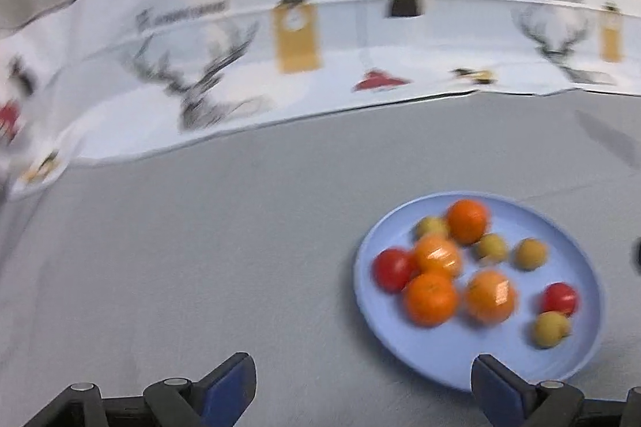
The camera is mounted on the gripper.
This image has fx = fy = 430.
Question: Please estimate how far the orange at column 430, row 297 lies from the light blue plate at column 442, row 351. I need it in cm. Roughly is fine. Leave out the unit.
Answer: 4

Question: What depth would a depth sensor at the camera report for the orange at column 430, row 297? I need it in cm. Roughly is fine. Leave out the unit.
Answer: 30

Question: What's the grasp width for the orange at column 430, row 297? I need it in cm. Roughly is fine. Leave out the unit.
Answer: 4

